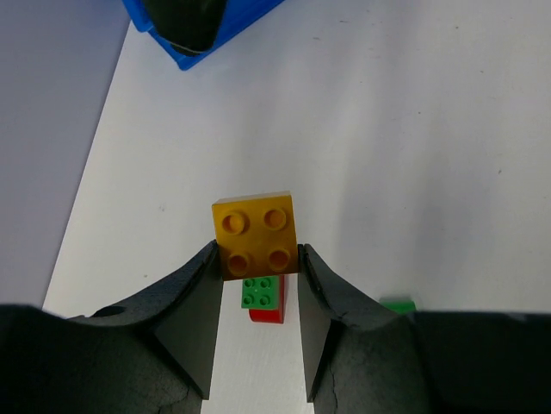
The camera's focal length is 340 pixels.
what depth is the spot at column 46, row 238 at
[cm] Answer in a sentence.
The z-distance from the camera to the spot at column 46, row 238 is 43.5 centimeters.
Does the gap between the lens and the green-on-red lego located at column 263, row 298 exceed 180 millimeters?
Yes
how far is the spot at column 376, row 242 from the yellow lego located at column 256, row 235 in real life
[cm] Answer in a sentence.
Between the yellow lego located at column 256, row 235 and the spot at column 376, row 242, the distance is 22.9 centimeters.
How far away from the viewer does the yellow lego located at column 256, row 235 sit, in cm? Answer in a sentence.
The range from the camera to the yellow lego located at column 256, row 235 is 13.1 centimeters.
